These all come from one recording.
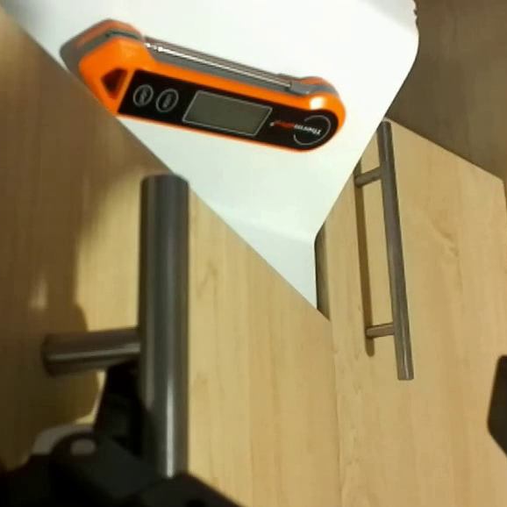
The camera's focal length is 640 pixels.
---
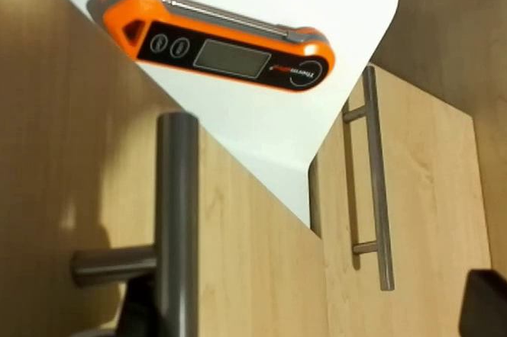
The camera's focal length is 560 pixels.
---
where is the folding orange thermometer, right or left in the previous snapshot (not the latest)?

Left

